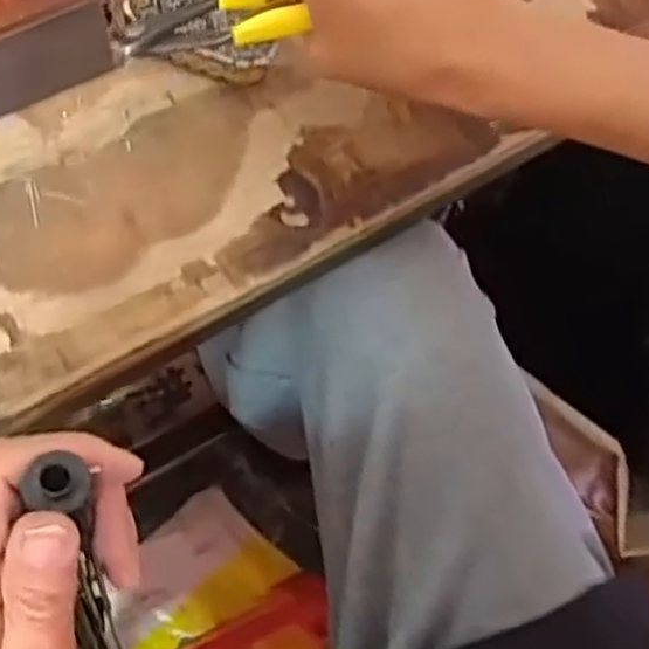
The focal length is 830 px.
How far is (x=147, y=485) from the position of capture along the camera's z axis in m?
1.038

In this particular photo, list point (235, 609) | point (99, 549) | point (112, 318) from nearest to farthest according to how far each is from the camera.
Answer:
point (99, 549)
point (112, 318)
point (235, 609)

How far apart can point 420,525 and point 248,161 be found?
0.739ft

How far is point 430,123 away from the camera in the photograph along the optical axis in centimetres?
46.6

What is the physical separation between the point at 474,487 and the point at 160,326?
0.201 meters

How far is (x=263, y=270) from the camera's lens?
1.390 feet

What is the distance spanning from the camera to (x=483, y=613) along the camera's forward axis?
49.4 centimetres

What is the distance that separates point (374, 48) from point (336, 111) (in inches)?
2.95

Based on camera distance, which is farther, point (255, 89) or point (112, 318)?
point (255, 89)

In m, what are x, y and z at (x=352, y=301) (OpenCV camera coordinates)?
(0.012, -0.015, 0.492)

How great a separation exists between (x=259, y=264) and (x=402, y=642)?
23.6 centimetres

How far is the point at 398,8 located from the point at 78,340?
0.212 meters

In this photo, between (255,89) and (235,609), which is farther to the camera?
(235,609)

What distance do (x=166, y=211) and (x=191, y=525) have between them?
0.716 m

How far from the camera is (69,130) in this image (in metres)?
0.428

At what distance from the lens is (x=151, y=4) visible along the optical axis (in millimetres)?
452

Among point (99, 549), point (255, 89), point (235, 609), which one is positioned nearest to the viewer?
point (99, 549)

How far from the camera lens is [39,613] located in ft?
0.743

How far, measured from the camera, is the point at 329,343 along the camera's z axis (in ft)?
1.662

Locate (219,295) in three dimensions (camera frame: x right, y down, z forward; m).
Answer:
(-0.055, -0.015, 0.416)

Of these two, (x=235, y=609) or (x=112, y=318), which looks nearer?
(x=112, y=318)

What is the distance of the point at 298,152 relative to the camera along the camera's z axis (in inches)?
17.68

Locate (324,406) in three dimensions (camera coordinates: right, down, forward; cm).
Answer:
(-0.4, 4.8, 51.8)
